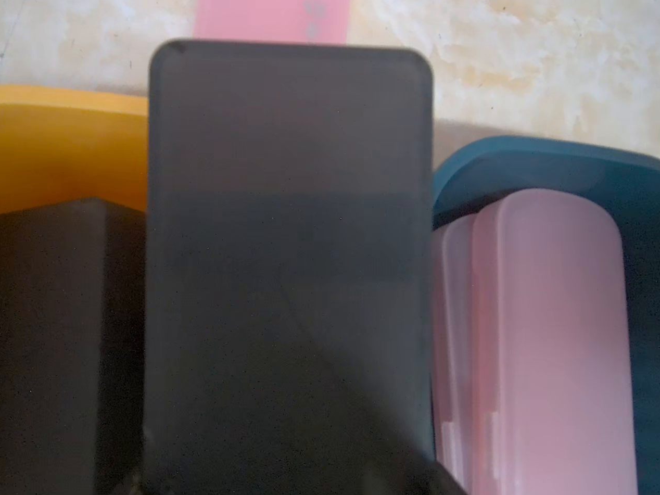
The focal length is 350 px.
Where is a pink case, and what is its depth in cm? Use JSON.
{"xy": [553, 472], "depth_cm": 15.4}
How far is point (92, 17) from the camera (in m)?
0.168
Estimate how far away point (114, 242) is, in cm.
10.8
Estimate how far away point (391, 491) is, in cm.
8.3
